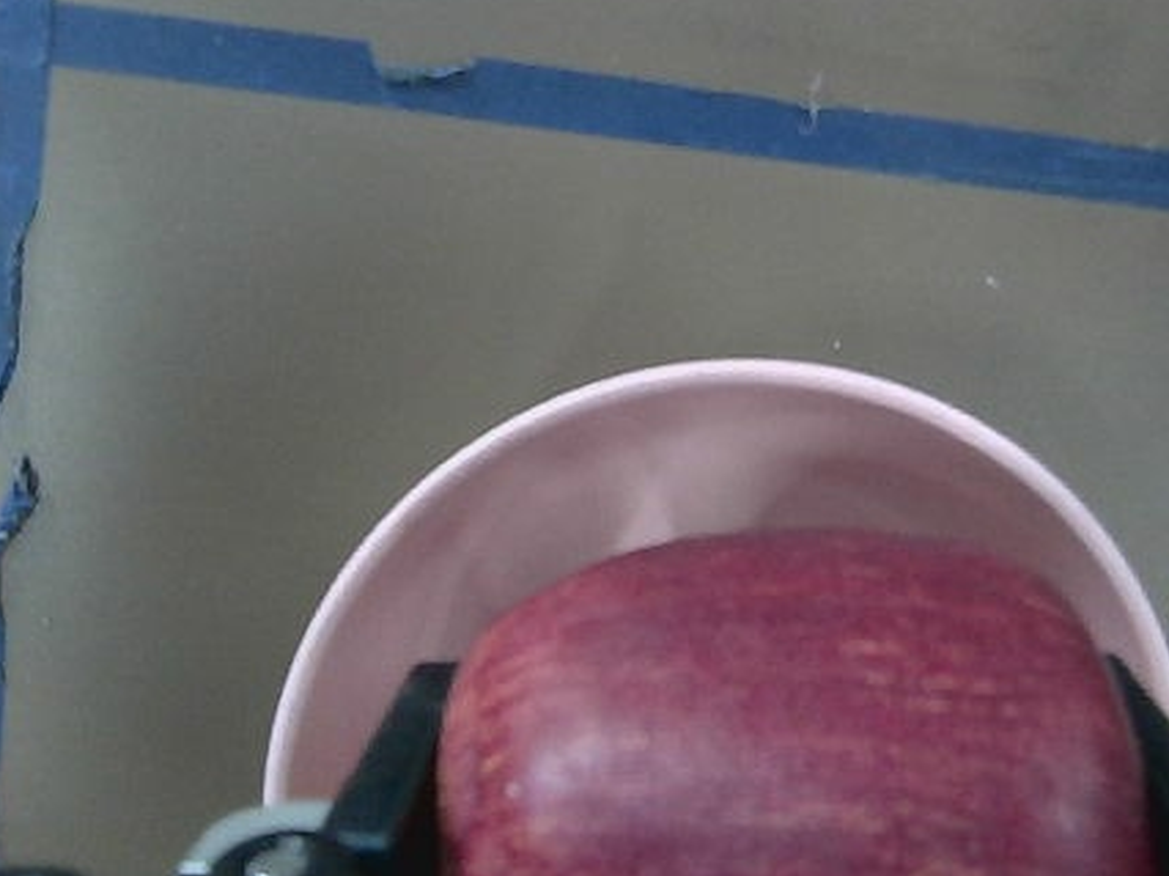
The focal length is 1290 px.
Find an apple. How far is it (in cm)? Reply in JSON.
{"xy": [794, 792], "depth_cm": 11.4}
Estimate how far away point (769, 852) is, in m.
0.11
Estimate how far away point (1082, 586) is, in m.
0.17
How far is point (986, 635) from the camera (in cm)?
12.5
